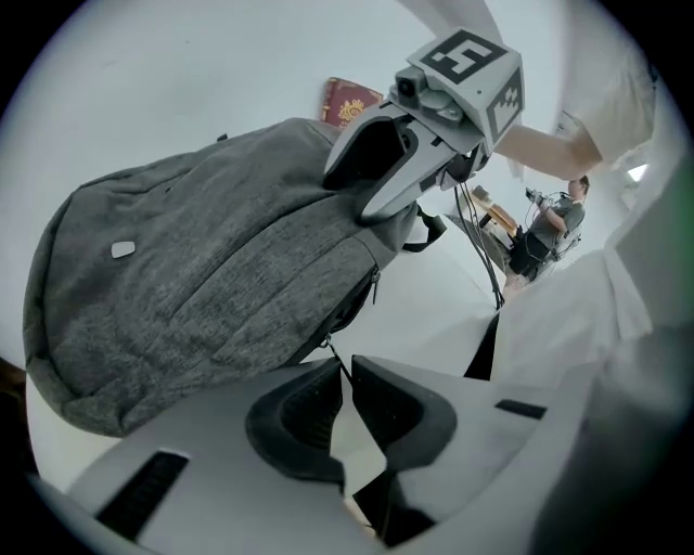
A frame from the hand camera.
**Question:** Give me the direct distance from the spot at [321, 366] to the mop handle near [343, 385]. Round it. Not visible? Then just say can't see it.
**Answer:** can't see it

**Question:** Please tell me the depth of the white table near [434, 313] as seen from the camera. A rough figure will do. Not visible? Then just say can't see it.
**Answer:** Approximately 174 millimeters

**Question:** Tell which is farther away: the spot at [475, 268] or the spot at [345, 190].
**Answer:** The spot at [475, 268]

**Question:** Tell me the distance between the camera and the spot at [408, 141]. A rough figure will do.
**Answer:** Approximately 121 millimeters

